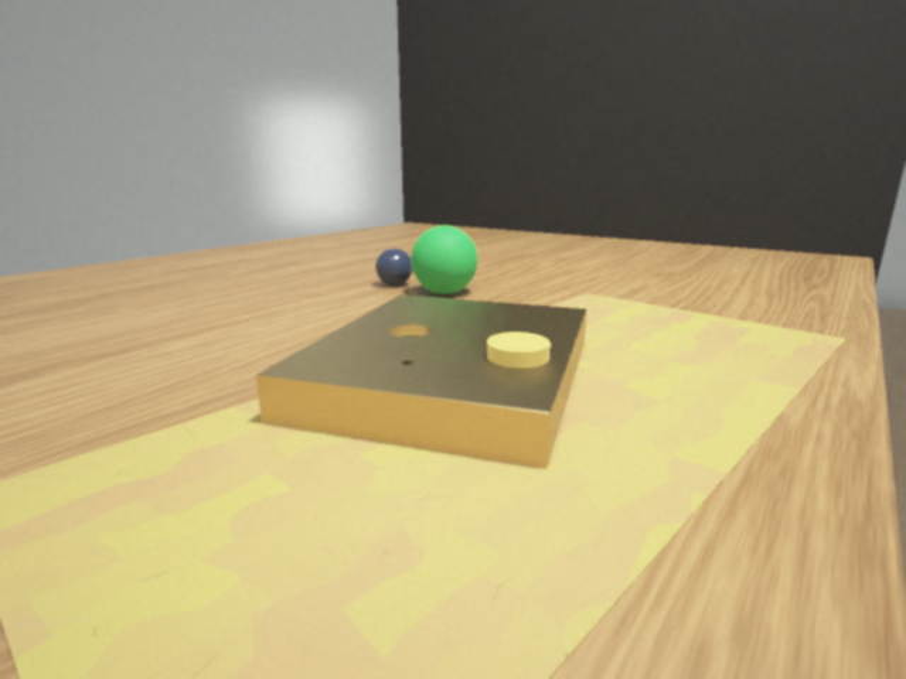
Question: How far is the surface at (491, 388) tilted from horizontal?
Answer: 0 degrees

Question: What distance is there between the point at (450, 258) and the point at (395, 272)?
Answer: 7.8 cm

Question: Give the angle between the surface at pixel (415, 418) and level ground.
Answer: 90 degrees

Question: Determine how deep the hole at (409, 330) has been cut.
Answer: 0.7 cm

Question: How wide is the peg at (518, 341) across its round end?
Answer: 3.3 cm

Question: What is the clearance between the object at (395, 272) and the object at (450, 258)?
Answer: 1.3 cm

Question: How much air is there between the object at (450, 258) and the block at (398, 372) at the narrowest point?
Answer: 9.2 cm

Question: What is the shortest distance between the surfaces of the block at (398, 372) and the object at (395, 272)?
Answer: 13.8 cm

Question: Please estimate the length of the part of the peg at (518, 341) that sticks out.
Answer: 0.9 cm

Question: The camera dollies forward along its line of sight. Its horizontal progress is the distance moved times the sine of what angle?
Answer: 72 degrees

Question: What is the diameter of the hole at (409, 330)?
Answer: 2.6 cm

